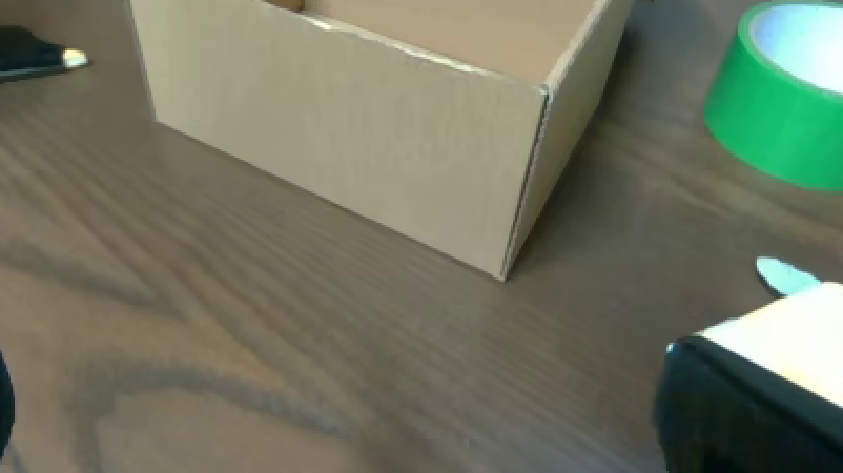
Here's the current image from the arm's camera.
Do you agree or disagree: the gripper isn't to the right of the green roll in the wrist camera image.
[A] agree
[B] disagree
[A] agree
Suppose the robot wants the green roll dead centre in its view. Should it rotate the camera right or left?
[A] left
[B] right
[B] right
